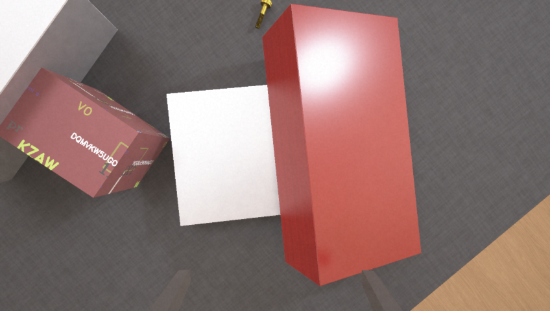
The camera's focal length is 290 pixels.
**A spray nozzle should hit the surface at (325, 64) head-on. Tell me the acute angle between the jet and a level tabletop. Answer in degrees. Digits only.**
69

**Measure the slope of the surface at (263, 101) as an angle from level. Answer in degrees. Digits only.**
0

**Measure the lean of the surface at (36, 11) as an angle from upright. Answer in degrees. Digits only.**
76

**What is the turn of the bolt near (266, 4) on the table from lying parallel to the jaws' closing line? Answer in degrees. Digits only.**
70

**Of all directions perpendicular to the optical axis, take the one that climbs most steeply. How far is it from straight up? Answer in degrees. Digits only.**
87

